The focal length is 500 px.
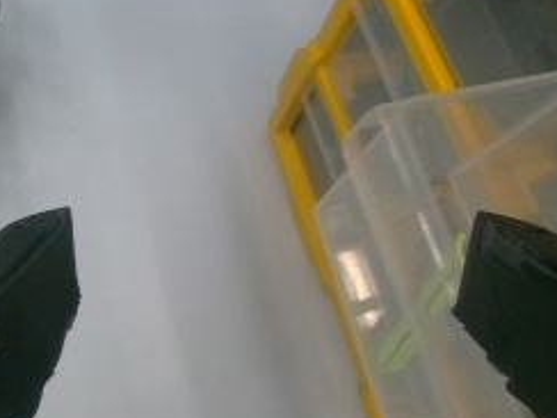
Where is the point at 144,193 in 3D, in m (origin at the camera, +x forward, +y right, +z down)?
(0.413, -0.114, -0.014)

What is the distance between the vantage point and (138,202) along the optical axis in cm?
40.9

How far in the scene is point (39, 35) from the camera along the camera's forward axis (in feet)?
1.431

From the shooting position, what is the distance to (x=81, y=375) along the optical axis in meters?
0.353

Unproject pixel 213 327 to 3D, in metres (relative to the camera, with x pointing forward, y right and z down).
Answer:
(0.392, -0.053, 0.095)

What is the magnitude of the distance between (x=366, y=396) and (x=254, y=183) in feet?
0.642

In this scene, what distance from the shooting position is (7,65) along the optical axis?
1.373 feet

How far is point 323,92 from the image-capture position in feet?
1.162

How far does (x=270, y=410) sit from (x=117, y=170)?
23.2 cm

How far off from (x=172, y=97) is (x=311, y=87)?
14.8 centimetres

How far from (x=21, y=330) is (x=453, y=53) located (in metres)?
0.235

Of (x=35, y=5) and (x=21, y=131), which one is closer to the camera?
(x=21, y=131)

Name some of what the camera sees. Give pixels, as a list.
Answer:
- pulled-out drawer (459, 234)

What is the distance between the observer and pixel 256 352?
1.296ft

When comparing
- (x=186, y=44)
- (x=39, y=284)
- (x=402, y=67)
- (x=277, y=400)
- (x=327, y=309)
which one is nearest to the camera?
(x=39, y=284)

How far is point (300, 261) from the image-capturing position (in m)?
0.430

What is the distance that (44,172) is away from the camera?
15.57 inches

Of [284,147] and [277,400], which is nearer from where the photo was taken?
[277,400]
